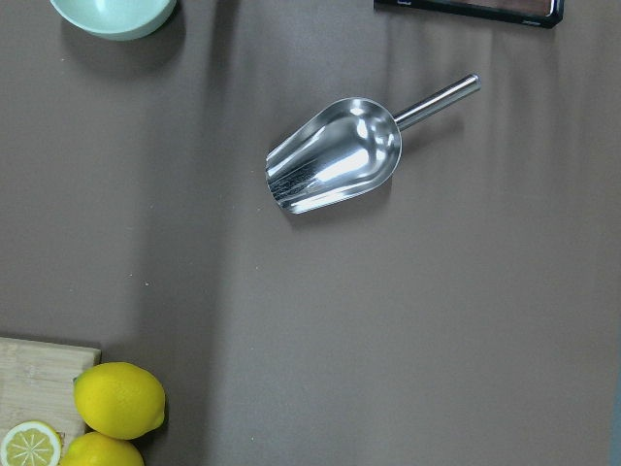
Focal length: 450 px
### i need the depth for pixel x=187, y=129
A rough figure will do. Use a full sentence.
Pixel x=187, y=129 is at a depth of 0.49 m.

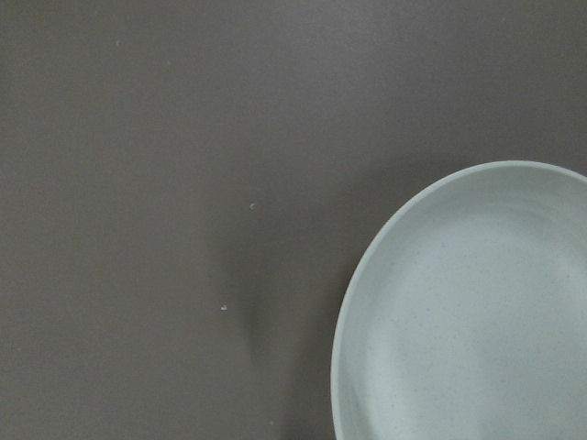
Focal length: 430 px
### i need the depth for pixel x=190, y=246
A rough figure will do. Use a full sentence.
Pixel x=190, y=246 is at a depth of 0.20 m.

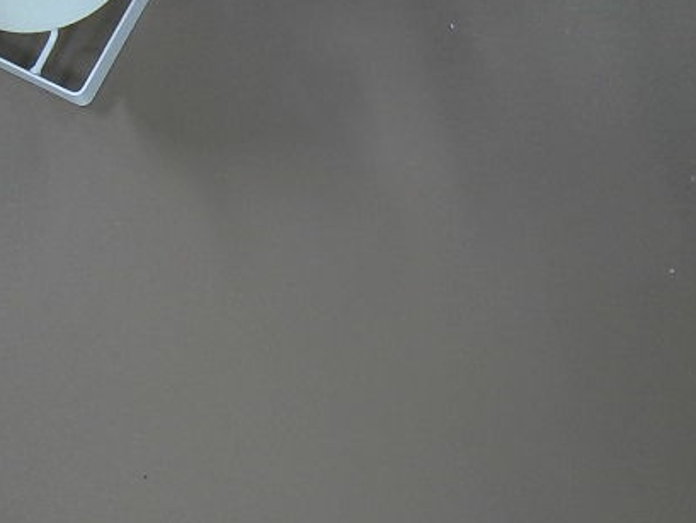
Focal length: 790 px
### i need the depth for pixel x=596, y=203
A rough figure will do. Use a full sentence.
Pixel x=596, y=203 is at a depth of 0.40 m.

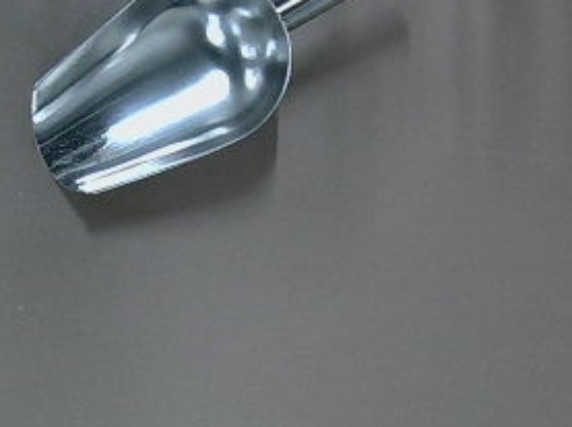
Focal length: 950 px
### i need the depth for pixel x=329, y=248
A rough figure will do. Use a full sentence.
Pixel x=329, y=248 is at a depth of 0.55 m.

